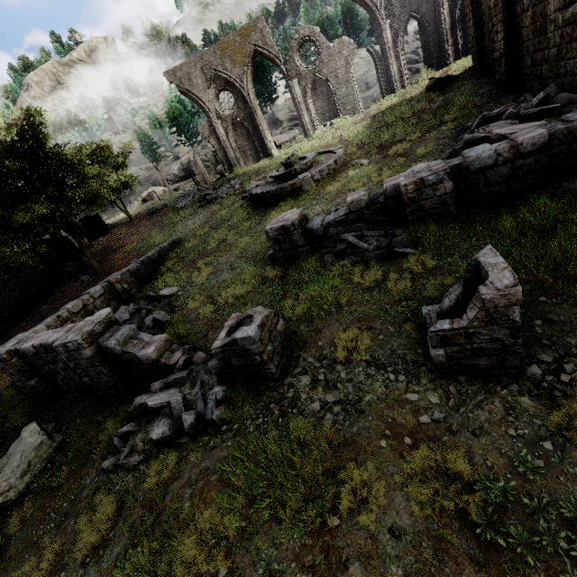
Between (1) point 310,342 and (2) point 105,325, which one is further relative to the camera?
(2) point 105,325

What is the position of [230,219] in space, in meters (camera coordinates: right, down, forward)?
(-3.64, -4.31, 18.05)

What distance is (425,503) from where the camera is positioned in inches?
160

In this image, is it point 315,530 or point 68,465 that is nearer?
point 315,530

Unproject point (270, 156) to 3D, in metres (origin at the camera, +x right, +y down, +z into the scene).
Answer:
(-1.80, -12.89, 28.16)

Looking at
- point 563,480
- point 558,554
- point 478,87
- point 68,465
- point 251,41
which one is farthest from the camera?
point 251,41

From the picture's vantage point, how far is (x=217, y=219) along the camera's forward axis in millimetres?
18875

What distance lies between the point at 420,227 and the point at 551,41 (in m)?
8.58

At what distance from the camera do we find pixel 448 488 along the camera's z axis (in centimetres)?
396

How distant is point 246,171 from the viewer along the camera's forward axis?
87.2 feet

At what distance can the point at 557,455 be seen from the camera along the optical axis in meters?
4.02

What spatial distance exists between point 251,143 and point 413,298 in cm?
2641

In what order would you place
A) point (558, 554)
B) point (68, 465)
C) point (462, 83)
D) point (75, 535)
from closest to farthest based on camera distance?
point (558, 554), point (75, 535), point (68, 465), point (462, 83)

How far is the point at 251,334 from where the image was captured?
611 centimetres

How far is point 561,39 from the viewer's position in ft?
31.3

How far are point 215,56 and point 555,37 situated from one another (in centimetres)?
2431

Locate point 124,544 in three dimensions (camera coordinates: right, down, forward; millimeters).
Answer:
(-2752, 4298, 4852)

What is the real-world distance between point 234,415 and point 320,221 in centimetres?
673

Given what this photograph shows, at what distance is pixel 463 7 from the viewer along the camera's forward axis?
20688mm

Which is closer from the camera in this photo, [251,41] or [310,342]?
[310,342]

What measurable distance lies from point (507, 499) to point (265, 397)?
4158 millimetres

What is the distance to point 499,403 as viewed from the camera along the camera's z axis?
15.5ft

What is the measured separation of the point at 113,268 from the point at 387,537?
2214 cm
